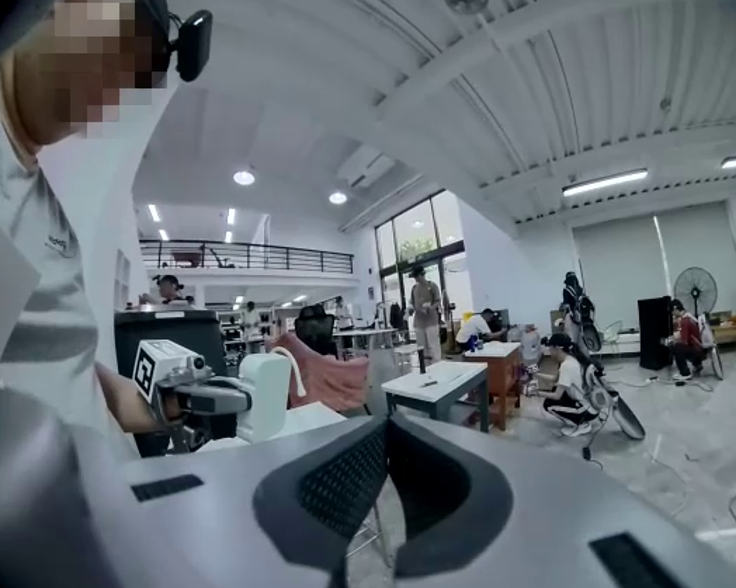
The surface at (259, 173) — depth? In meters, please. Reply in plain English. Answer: Close to 5.75 m.
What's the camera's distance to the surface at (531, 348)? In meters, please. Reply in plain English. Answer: 3.13 m, roughly.
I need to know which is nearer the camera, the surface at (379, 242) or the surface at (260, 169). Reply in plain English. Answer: That's the surface at (260, 169).
